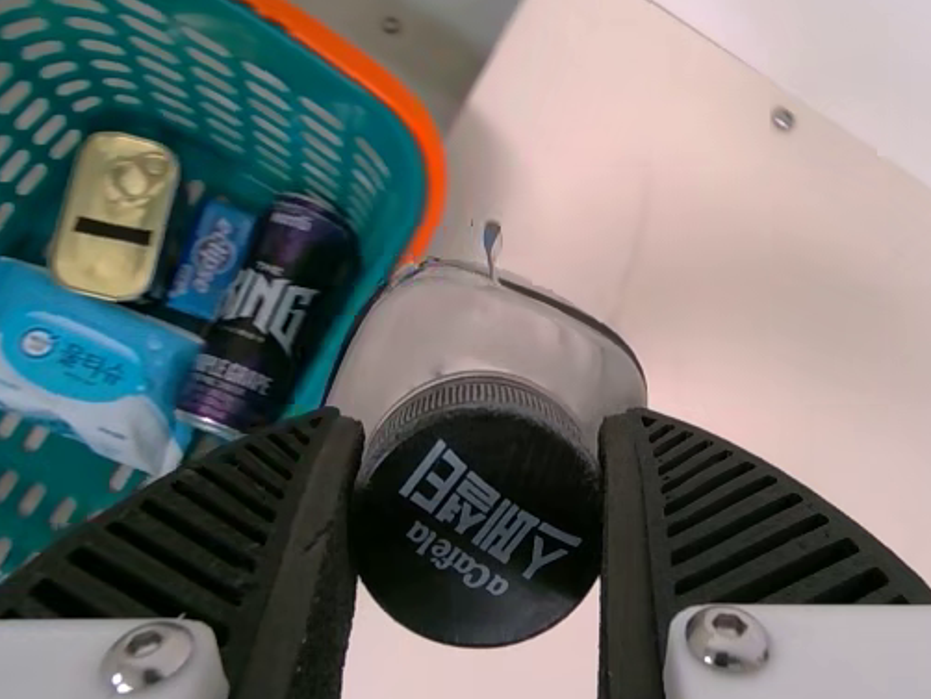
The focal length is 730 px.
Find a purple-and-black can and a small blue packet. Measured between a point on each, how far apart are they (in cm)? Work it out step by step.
Purple-and-black can: at (303, 258), depth ≈ 44.5 cm
Small blue packet: at (93, 369), depth ≈ 42.4 cm
Gap across the image ≈ 13.6 cm
Depth gap = 44.5 - 42.4 = 2.1 cm
Straight-line distance = √(gap across the image² + depth gap²) = √(13.6² + 2.1²) = 13.8 cm
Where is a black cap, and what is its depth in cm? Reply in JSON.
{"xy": [477, 521], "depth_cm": 11.0}
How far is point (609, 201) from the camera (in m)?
0.411
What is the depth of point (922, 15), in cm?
35.4
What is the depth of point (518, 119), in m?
0.402
